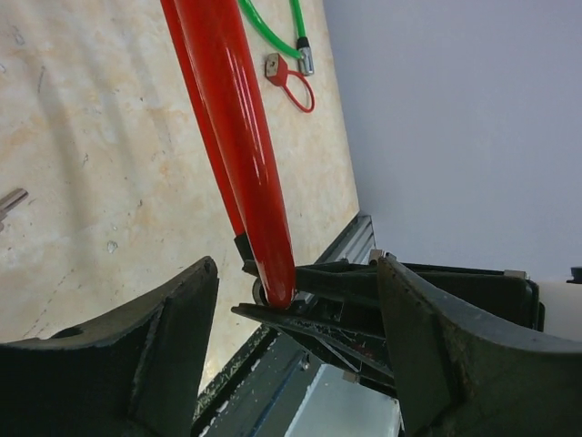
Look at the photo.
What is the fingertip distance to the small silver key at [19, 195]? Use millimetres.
181 mm
